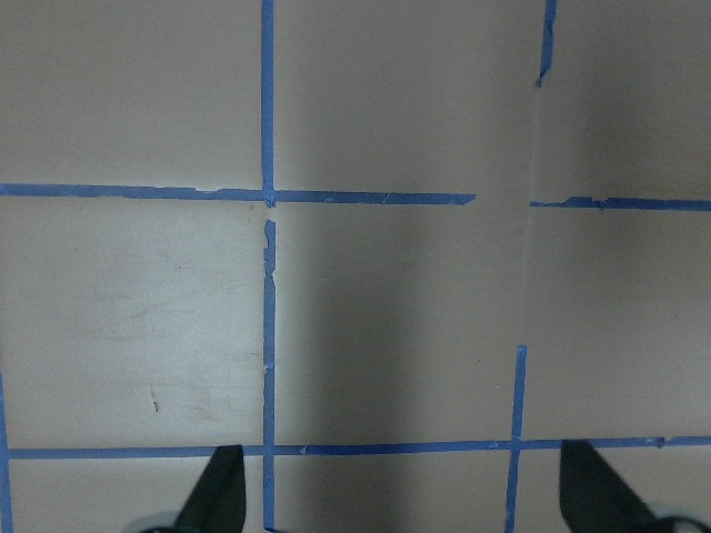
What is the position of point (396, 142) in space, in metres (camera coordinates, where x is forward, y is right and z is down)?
(0.456, 0.033, -0.112)

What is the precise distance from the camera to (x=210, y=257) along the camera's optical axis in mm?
458

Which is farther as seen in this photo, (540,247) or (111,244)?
(540,247)

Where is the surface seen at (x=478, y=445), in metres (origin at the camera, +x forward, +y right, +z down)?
(0.508, 0.118, 0.175)

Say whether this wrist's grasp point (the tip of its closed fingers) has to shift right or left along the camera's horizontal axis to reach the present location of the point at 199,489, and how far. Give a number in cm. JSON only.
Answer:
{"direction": "left", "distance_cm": 5.0}

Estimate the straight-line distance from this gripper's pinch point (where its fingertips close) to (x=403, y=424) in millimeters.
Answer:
352

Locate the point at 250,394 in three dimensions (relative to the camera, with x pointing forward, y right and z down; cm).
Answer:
(48.1, -10.1, 11.8)

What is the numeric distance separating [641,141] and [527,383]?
9.87 inches

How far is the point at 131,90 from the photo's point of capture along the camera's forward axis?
16.98 inches

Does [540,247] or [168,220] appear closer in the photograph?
[168,220]

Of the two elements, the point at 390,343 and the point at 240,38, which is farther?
the point at 390,343

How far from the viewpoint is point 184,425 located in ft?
1.575

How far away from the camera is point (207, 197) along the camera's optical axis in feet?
1.476

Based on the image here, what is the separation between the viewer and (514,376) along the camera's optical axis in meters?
0.500

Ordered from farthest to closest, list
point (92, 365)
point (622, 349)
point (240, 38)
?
point (622, 349) > point (92, 365) > point (240, 38)

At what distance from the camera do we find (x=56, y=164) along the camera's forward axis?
17.14 inches

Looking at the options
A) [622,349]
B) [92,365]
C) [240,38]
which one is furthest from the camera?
[622,349]

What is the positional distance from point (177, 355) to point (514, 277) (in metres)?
0.321

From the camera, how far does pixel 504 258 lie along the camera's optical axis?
18.94 inches

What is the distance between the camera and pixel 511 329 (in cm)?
49.2

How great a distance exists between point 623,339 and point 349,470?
0.297 meters

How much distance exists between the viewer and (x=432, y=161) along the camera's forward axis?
18.17 inches

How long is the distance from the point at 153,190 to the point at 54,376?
192 millimetres

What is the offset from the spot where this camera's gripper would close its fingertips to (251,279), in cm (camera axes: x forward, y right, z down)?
(30.4, -10.9, -4.8)

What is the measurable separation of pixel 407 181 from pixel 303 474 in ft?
0.970

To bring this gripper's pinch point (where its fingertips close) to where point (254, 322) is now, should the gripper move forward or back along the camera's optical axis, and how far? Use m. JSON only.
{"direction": "forward", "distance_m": 0.310}

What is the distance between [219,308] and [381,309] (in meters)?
0.148
